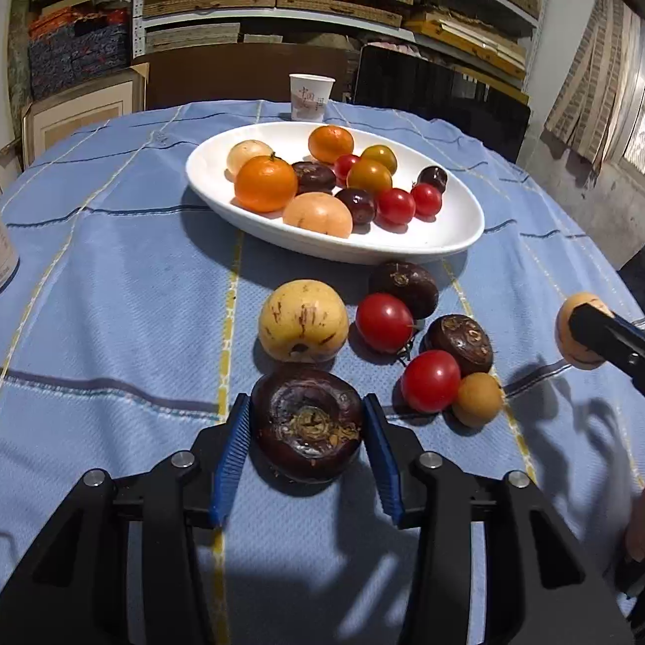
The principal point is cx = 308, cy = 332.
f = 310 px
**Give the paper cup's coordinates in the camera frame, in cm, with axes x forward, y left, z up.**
[36.4, -0.8, 36.1]

